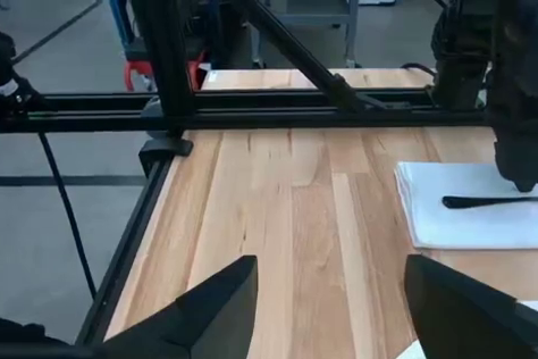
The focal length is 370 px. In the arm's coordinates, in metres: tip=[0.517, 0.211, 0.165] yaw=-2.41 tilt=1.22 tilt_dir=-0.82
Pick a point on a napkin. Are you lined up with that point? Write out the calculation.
Napkin: at (514, 225)
Where the gripper would land if lowered vertically: below the image
Error right in the image ≈ 0.189 m
Error up in the image ≈ 0.179 m
Image right, in the arm's axes = (cos(yaw), sin(yaw)) = (cos(-2.41), sin(-2.41)) = (-0.744, -0.668)
Image up, in the arm's axes = (-sin(yaw), cos(yaw)) = (0.668, -0.744)
Move = error right * image right + error up * image up = 0.189 * (-0.744, -0.668) + 0.179 * (0.668, -0.744) = (-0.021, -0.259) m
New position = tip + move = (0.517, 0.211) + (-0.021, -0.259) = (0.496, -0.048) m
Length of the move = sqrt((-0.021)^2 + (-0.259)^2) = 0.260 m
Lined up (within 0.02 m)? 0.260 >= 0.02, so no
